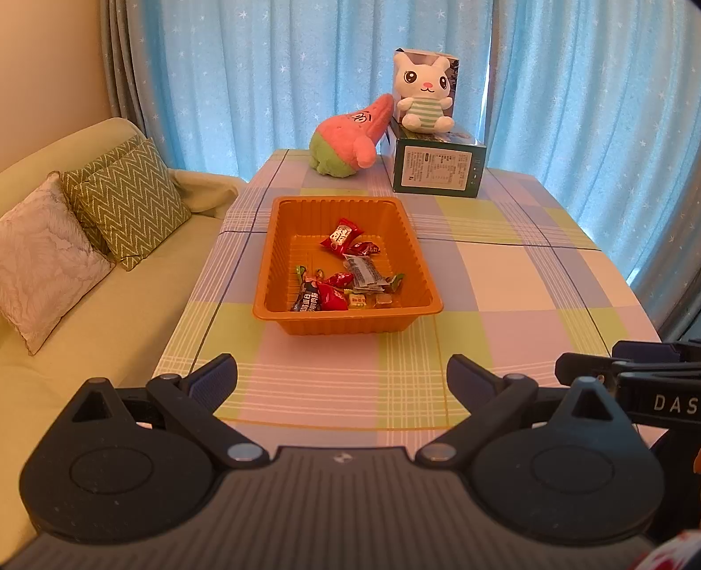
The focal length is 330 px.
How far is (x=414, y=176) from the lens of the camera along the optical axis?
0.691 m

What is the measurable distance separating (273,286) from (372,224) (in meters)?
0.236

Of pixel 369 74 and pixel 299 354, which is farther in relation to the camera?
pixel 369 74

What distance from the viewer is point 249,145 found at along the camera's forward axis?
1172mm

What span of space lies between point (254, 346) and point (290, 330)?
0.167ft

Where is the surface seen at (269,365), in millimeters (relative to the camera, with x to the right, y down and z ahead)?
(-96, 95, 375)

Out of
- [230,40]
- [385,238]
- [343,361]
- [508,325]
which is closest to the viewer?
[343,361]

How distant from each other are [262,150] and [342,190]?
2.062 feet

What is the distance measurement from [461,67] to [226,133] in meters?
0.927

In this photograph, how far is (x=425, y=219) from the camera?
0.636 meters

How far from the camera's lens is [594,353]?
396mm

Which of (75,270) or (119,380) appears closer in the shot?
(119,380)

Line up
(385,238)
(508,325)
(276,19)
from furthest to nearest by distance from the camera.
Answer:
(276,19) > (385,238) > (508,325)

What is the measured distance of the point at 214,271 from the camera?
492 millimetres

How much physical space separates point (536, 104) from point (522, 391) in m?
1.061

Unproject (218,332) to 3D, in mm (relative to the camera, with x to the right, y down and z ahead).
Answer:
(-171, 62, 407)

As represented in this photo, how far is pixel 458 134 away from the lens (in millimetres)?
699

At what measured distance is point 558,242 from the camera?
61.2 centimetres

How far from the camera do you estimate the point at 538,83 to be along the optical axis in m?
0.750

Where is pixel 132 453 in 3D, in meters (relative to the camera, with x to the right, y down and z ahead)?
(-0.045, 0.035, 0.051)

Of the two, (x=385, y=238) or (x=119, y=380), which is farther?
(x=119, y=380)

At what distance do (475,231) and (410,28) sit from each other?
2.212 feet

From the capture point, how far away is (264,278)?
392 millimetres
